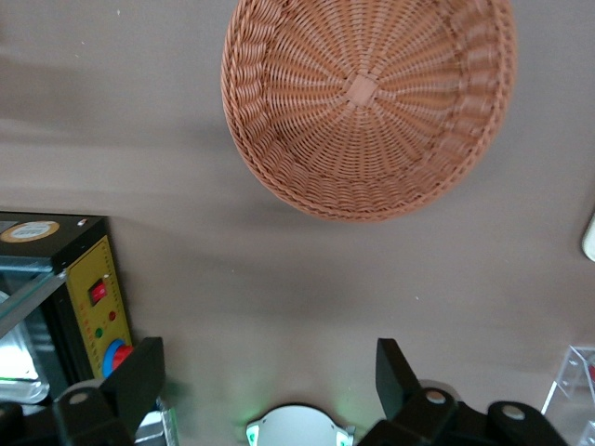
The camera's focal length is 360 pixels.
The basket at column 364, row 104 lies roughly 0.328m from the fingertips.
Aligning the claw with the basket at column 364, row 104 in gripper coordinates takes 0.088m right and 0.150m up.
